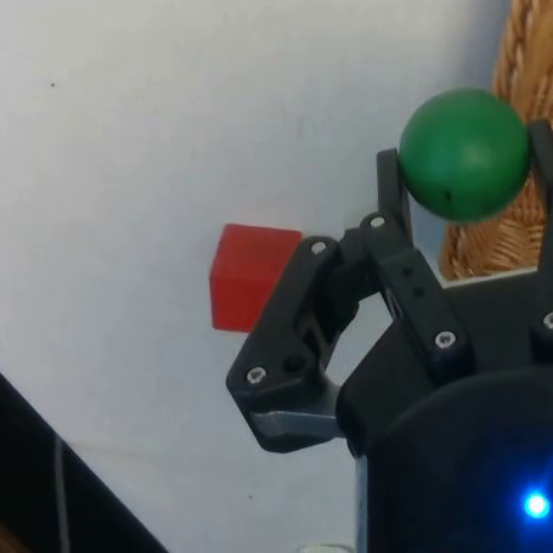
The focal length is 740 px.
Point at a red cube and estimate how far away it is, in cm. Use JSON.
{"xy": [252, 254], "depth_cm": 45.2}
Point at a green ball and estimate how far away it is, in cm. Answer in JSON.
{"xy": [468, 157], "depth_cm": 20.0}
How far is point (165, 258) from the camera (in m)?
0.495
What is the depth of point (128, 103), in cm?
42.1
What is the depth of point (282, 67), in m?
0.402
